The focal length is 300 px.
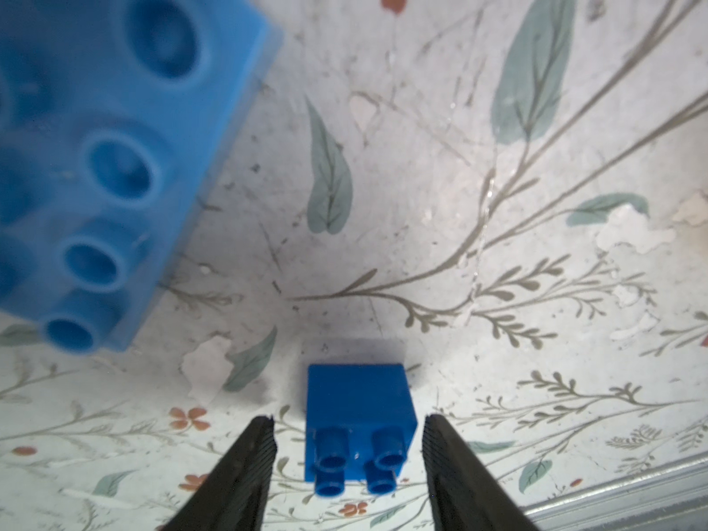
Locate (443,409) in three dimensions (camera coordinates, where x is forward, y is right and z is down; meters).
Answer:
(0.106, 0.032, 0.048)

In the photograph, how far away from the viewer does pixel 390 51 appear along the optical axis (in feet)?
0.17

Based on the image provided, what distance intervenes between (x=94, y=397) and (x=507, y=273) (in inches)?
5.01

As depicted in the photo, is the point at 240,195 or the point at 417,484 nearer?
the point at 240,195

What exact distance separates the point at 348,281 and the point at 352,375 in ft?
0.10

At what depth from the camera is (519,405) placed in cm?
10.9

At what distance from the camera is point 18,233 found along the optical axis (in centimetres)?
5.5

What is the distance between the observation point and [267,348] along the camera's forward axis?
8.5 centimetres

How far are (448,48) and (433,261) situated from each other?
1.64 inches

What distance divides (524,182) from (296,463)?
0.12 meters

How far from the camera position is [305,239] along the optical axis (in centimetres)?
6.9

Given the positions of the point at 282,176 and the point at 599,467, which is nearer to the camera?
the point at 282,176

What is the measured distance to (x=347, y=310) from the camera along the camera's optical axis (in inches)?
3.17

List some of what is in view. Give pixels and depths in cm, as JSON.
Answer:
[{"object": "blue brick", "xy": [358, 400], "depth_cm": 8.4}, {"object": "worktop", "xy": [458, 184], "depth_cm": 6.4}]

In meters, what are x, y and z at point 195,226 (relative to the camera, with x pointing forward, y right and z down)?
(0.065, -0.035, -0.008)

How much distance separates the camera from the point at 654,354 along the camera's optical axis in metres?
0.10

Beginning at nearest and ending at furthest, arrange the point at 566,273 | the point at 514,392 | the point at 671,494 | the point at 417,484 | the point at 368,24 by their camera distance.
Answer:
the point at 368,24, the point at 566,273, the point at 514,392, the point at 417,484, the point at 671,494

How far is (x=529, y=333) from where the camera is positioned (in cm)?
9.0
